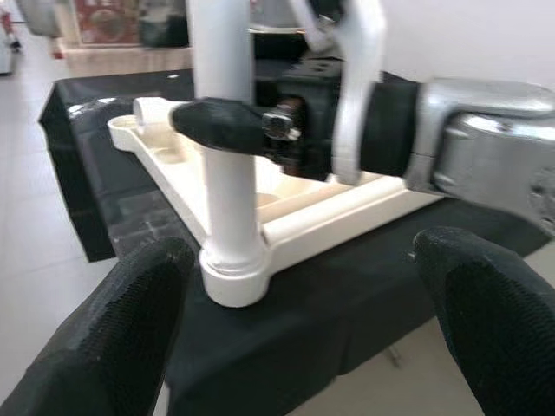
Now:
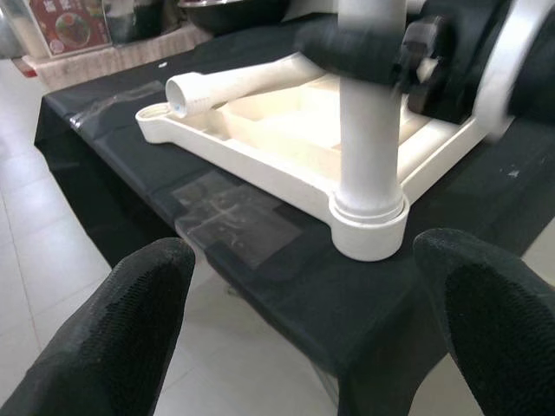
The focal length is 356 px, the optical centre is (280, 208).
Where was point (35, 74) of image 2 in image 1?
[62, 57]
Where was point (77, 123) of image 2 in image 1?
[72, 115]
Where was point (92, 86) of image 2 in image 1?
[102, 81]
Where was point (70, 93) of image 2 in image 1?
[81, 83]
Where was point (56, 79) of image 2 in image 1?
[80, 65]
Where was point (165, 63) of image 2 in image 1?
[175, 75]
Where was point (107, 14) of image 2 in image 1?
[141, 18]
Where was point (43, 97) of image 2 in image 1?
[57, 82]
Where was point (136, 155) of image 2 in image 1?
[107, 157]
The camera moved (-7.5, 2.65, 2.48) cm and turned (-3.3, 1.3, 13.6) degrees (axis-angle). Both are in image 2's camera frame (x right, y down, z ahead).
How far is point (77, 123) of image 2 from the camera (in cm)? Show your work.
Match in image 1: (72, 115)
Lens distortion: small
Corrected for the turn = (72, 115) rotated by (3.3, -1.3, -13.6) degrees = (39, 146)
Disparity in x = 39 - 77 = -38 px
Pixels from centre = 39 - 280 = -241 px
Depth = (focal length * move right - pixels from centre * move ahead) / disparity = (356 * (-7.5) - (-241) * 2.48) / (-38) = (-2670 - (-597.68)) / (-38) = -2072.32 / (-38) = 54.5 cm
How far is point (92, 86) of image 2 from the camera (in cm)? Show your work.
Match in image 1: (102, 81)
Lens distortion: small
Corrected for the turn = (102, 81) rotated by (3.3, -1.3, -13.6) degrees = (60, 104)
Disparity in x = 60 - 92 = -32 px
Pixels from centre = 60 - 280 = -220 px
Depth = (focal length * move right - pixels from centre * move ahead) / disparity = (356 * (-7.5) - (-220) * 2.48) / (-32) = (-2670 - (-545.6)) / (-32) = -2124.4 / (-32) = 66.4 cm
